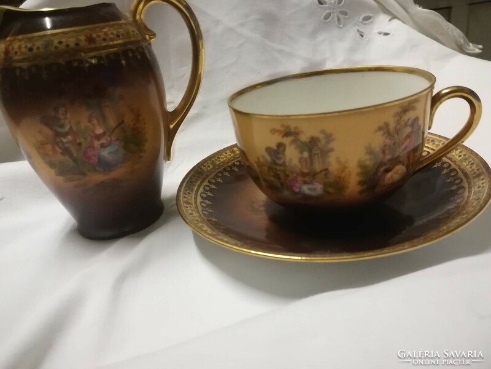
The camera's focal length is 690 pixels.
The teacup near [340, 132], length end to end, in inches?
4.4
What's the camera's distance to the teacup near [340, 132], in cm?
30.6
